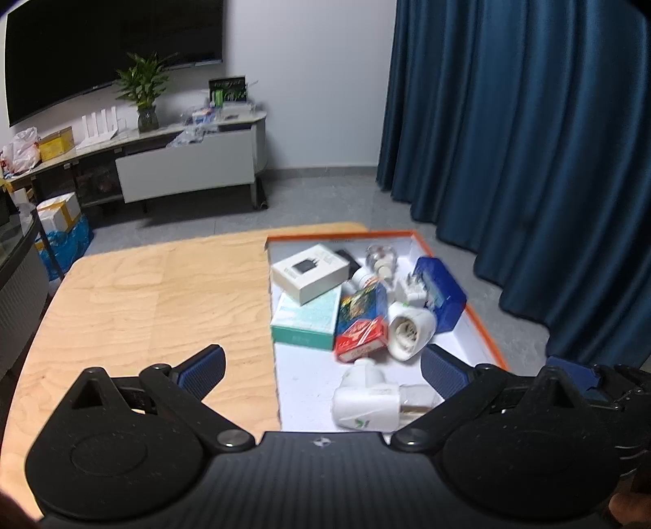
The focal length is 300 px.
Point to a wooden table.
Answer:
(163, 301)

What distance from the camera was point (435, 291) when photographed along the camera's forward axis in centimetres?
32.0

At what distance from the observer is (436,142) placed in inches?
44.43

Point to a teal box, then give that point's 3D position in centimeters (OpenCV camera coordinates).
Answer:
(307,322), at (-1.8, 4.1, 30.7)

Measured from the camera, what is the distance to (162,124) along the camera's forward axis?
4.033ft

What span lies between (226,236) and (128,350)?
10.47 inches

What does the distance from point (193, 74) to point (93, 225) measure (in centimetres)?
97.3

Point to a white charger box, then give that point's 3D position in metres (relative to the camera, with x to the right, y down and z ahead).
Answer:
(311,273), at (-0.014, -0.009, 0.324)

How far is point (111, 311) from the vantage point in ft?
1.150

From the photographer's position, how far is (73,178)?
1011 mm

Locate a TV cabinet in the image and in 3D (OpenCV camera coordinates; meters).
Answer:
[183,167], at (-0.579, -0.470, 1.085)

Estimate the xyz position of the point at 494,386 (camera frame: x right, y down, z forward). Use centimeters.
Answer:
(5.0, 3.1, 7.6)

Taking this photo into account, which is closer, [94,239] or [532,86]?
[532,86]

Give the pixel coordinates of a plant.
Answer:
(143,94)

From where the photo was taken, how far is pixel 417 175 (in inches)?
53.94

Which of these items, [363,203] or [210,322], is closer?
[210,322]

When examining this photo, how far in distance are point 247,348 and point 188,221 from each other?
3.948ft

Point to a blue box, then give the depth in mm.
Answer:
(440,297), 311 mm

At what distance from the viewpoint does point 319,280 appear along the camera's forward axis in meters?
0.319

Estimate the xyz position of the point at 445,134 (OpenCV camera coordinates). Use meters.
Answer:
(0.509, -0.621, 1.102)

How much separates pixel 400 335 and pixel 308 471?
262 millimetres

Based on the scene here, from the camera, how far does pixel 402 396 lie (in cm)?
21.9

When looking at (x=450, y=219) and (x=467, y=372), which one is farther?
(x=450, y=219)
